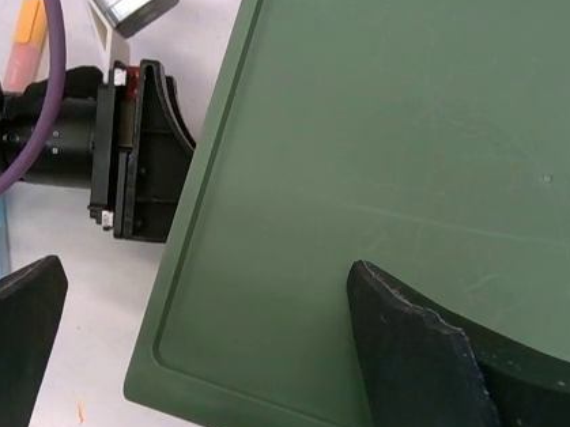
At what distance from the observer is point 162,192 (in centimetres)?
29.6

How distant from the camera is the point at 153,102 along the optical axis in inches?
11.38

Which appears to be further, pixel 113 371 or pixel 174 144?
pixel 113 371

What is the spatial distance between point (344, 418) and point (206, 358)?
0.140 ft

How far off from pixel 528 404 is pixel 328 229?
0.10m

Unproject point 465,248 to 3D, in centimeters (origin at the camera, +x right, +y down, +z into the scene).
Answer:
(5.1, 1.0, 15.6)

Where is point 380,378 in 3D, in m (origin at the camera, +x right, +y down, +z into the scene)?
(0.021, 0.038, 0.124)

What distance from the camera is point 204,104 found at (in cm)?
40.3

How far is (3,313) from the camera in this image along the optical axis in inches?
4.11

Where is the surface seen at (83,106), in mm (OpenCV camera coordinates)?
(-116, -62, 297)

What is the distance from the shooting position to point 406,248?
15.8cm

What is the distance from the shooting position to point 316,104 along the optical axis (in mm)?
170

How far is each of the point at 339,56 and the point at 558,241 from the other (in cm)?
8.3

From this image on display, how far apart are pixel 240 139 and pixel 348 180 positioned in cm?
3.7

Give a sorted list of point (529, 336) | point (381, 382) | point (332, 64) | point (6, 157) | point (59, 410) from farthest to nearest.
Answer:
point (59, 410) → point (6, 157) → point (332, 64) → point (529, 336) → point (381, 382)

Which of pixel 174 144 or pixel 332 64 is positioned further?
pixel 174 144

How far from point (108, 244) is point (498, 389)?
0.35 metres

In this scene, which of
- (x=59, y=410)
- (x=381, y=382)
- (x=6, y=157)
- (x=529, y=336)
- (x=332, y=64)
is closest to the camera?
(x=381, y=382)

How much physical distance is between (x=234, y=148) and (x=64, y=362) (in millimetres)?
285

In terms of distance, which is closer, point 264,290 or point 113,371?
point 264,290

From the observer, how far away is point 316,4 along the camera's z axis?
17.6 cm

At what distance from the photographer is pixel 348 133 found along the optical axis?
167 millimetres

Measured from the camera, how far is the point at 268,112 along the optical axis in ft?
0.56
